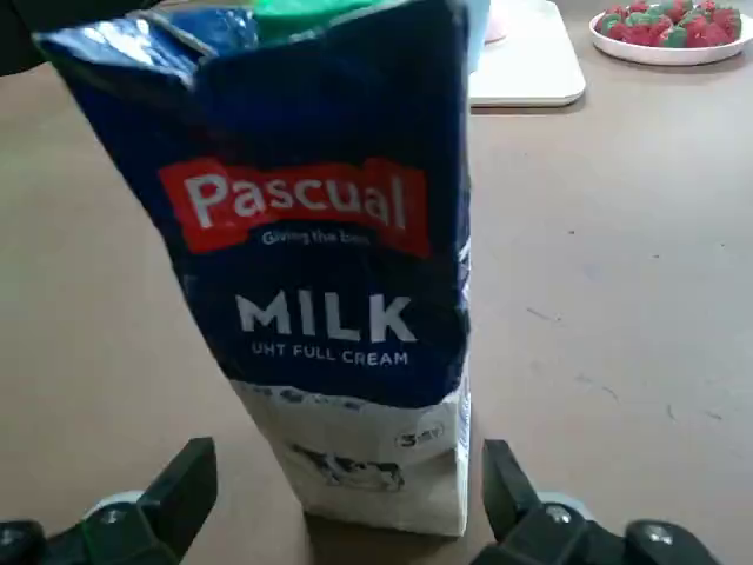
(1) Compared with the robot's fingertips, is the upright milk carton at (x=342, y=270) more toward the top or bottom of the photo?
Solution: top
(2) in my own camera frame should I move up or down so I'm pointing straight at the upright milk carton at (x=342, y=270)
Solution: up
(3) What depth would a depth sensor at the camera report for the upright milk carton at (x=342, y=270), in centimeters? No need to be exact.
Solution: 10 cm
